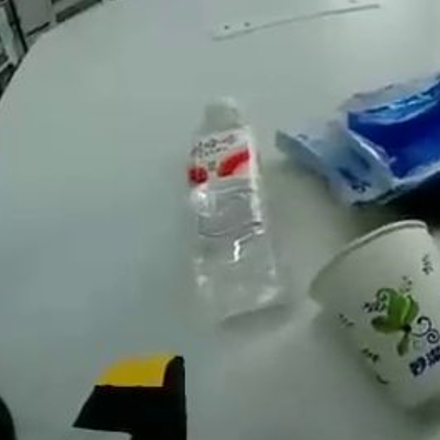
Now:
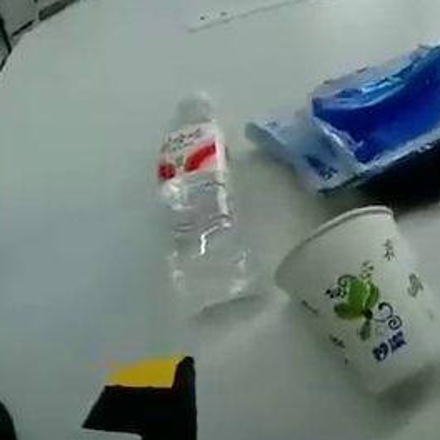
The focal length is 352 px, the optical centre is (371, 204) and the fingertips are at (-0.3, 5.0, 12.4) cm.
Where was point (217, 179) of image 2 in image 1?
[250, 186]
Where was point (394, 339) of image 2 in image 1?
[432, 353]
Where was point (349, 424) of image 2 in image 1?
[375, 438]
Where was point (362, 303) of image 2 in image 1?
[402, 317]
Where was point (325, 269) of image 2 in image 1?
[364, 282]
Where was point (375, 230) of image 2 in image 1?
[413, 245]
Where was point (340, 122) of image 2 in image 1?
[375, 136]
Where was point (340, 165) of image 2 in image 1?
[374, 179]
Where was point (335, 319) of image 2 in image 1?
[372, 332]
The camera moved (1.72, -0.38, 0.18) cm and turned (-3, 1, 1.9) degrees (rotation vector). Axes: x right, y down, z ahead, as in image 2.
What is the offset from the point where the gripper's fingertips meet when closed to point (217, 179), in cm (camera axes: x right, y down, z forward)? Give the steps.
Same point in image 1: (250, 186)
Lens distortion: too large to triangulate
Depth by eye: about 20.1 cm
Right of the camera: about -9.4 cm
Down from the camera: about -1.6 cm
Offset = (right, down, depth) - fingertips = (-9.4, -1.6, 20.1) - (-0.3, 5.0, 12.4) = (-9.1, -6.6, 7.7) cm
Between the fingers? no
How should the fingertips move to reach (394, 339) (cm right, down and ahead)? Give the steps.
Same point in image 1: (432, 353)
Lens distortion: too large to triangulate
Depth by eye: about 15.6 cm
Right of the camera: about 1.1 cm
Down from the camera: about 6.3 cm
Offset = (right, down, depth) - fingertips = (1.1, 6.3, 15.6) - (-0.3, 5.0, 12.4) = (1.4, 1.3, 3.2) cm
Between the fingers? no
